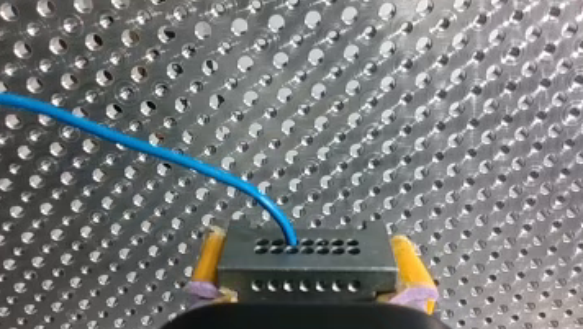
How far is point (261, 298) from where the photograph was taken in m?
0.116

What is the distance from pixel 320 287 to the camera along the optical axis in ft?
0.379

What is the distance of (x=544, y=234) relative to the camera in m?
0.332

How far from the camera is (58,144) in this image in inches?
12.00

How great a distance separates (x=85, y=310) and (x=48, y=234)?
0.066 meters

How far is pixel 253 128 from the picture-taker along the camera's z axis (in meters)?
0.299

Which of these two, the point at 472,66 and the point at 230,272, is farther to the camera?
the point at 472,66

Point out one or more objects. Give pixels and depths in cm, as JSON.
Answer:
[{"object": "connector", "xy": [308, 261], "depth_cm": 11.5}]

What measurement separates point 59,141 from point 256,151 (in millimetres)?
118

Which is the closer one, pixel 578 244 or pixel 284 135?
pixel 284 135

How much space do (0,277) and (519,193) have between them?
14.10 inches

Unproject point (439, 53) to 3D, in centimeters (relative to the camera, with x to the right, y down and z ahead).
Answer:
(8.3, -6.3, 27.8)

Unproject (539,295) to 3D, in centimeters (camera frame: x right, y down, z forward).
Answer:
(18.1, 9.5, 35.5)

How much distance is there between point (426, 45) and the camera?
0.276m

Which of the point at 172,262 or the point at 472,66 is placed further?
the point at 172,262

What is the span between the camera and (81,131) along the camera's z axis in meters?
0.298

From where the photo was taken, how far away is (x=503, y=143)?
0.302 meters

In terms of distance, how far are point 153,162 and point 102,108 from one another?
0.043 m
